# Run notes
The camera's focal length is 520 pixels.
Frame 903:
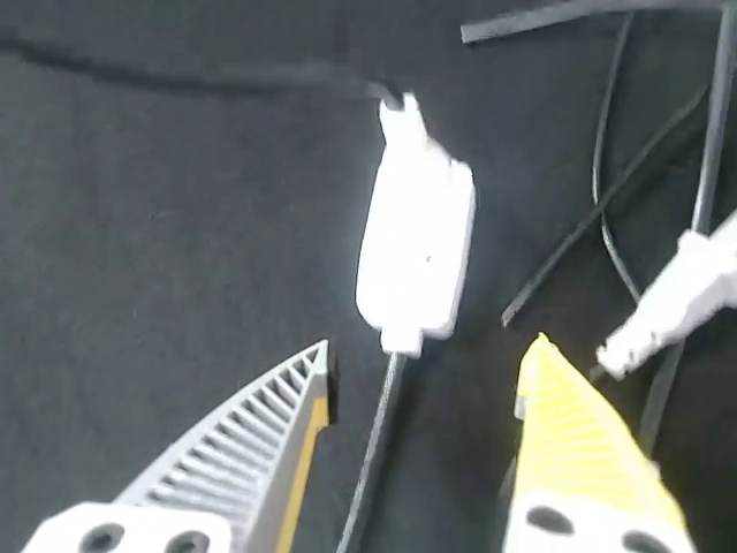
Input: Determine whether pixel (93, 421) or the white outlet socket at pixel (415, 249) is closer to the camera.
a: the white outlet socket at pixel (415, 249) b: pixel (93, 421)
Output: a
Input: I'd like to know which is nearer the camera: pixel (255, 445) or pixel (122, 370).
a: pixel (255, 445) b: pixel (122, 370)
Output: a
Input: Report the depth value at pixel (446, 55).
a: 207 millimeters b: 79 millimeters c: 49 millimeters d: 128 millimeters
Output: a
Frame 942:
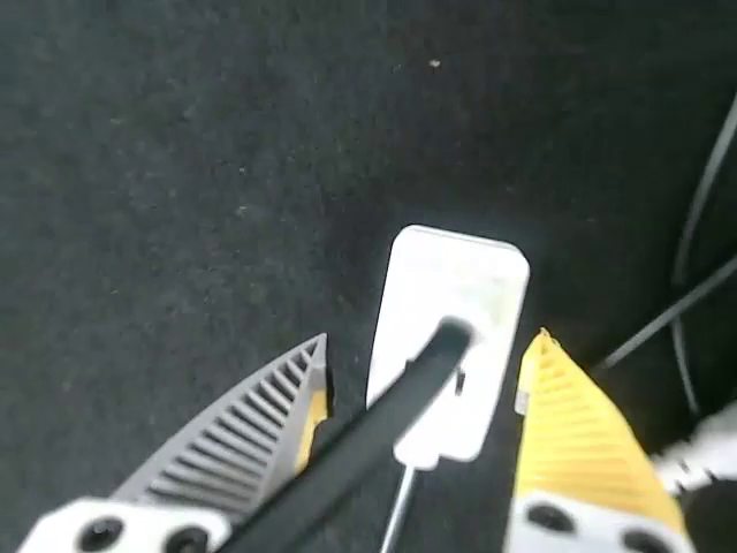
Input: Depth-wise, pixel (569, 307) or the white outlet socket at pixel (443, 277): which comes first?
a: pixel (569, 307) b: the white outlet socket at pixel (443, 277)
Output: b
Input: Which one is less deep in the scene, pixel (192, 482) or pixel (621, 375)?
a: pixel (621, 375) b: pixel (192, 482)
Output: b
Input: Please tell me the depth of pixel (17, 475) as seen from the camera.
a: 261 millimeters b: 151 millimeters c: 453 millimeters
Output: b
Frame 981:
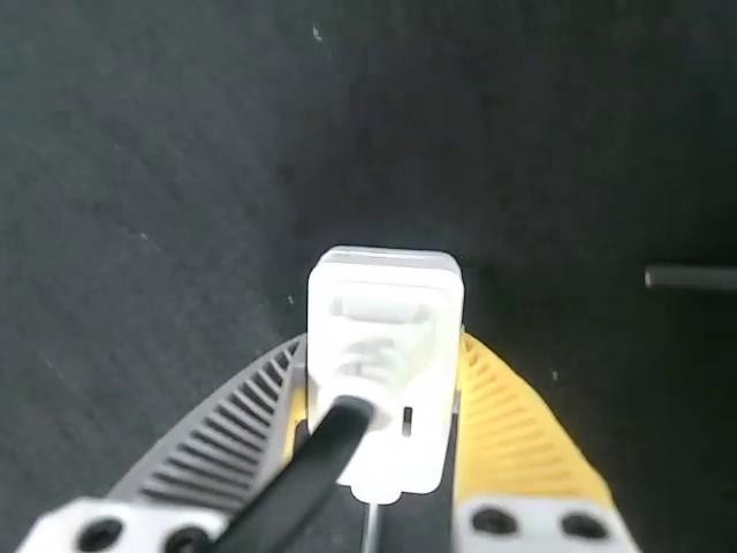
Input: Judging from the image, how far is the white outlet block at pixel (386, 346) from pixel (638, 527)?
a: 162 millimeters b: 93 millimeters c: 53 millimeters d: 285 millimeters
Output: b
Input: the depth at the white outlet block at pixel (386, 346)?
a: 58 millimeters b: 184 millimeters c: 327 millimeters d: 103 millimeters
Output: d
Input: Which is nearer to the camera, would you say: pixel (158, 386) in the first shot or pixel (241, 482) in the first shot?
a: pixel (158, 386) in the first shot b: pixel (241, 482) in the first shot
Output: b
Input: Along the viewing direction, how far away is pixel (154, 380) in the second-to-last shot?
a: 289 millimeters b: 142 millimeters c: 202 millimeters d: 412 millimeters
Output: b
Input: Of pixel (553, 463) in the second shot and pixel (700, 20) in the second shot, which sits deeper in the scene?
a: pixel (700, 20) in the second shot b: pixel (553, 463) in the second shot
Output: a
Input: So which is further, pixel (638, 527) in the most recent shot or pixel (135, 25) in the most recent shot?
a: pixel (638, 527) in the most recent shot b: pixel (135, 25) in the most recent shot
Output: a
